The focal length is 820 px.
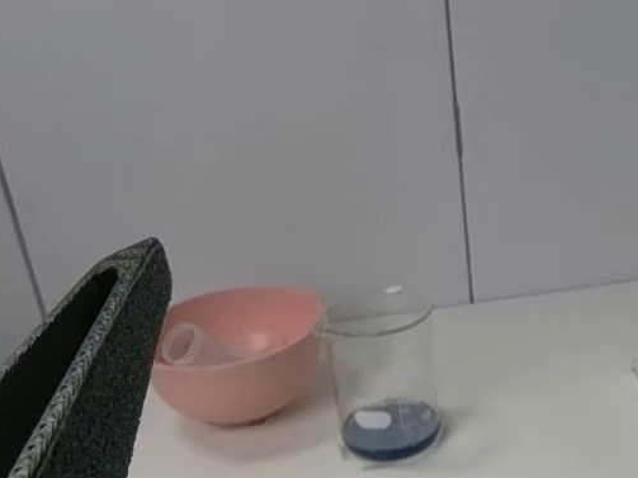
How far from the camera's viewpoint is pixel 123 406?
0.342 feet

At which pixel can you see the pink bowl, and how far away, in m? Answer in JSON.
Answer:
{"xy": [234, 369], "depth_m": 0.591}

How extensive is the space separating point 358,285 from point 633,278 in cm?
27.7

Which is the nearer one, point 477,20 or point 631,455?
point 631,455

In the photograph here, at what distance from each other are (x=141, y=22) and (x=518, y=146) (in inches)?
13.33

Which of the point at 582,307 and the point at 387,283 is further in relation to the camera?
the point at 387,283

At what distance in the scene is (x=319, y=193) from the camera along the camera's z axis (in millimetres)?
756

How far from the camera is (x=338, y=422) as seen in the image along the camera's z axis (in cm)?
61.5

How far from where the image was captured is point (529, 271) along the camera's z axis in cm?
78.7

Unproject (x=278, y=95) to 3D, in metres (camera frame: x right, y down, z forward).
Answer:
(-0.032, -0.122, 0.721)

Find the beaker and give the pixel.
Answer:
(383, 383)

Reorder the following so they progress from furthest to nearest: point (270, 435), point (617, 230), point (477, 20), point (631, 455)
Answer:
point (617, 230) → point (477, 20) → point (270, 435) → point (631, 455)

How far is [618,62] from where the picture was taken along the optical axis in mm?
710

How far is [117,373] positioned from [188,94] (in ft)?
2.09

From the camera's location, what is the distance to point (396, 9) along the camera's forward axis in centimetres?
69.3

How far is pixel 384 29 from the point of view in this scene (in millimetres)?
700

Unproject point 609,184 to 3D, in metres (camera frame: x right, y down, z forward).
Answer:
(0.277, -0.052, 0.753)

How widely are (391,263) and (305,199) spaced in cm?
10.3

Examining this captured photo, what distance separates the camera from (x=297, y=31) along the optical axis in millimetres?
700
